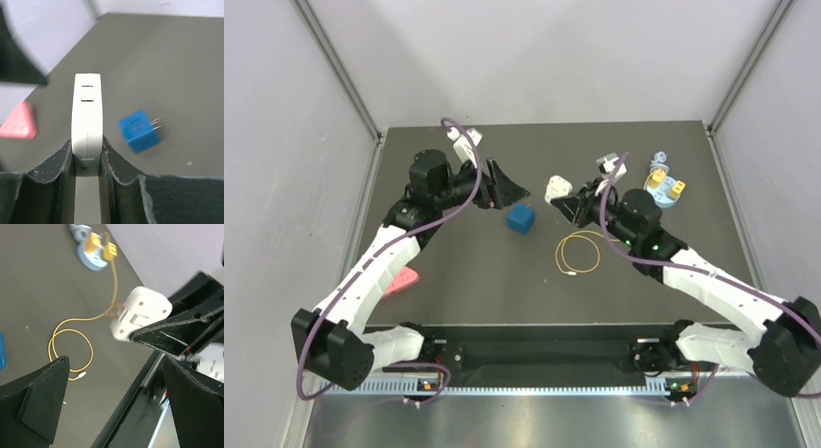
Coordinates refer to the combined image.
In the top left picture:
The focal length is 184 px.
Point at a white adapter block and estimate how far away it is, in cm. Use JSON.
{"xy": [86, 115], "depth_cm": 9.8}
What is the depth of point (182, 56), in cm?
48.2
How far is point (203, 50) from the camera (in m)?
0.462
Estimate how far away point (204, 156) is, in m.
0.337
